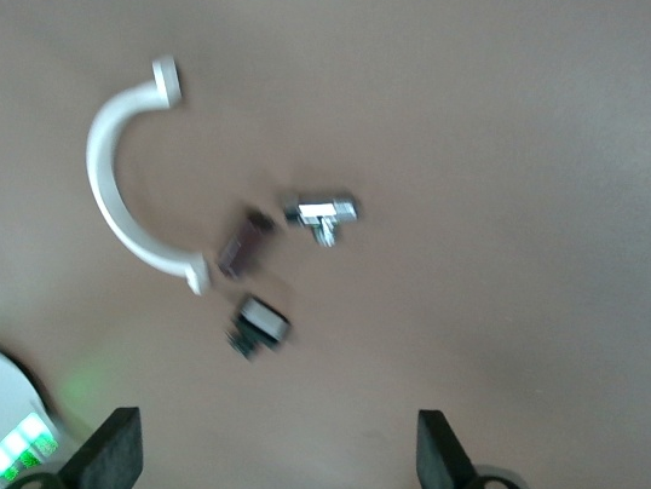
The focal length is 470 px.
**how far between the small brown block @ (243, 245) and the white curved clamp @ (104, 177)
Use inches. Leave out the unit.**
5.6

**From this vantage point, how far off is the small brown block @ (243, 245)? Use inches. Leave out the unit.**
15.9

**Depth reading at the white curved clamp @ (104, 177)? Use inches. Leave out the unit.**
16.3

